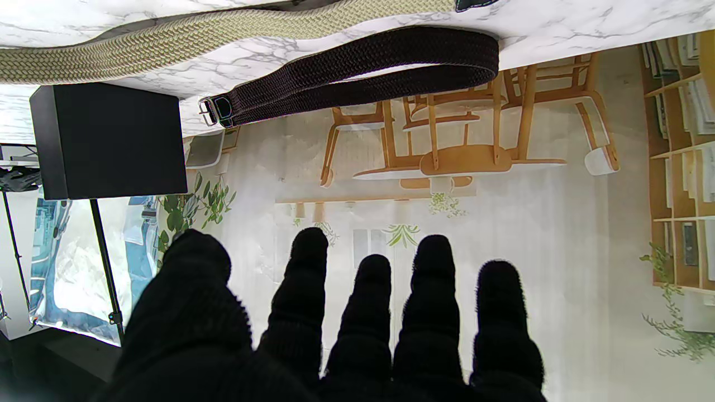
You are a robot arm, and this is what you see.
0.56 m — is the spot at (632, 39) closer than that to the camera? yes
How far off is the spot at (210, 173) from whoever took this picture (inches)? 37 in
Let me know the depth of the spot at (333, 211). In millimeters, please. 739 mm
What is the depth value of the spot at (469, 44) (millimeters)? 293 mm
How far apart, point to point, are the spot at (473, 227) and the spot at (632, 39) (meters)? 0.38 m
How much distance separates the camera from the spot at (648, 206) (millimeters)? 535 mm
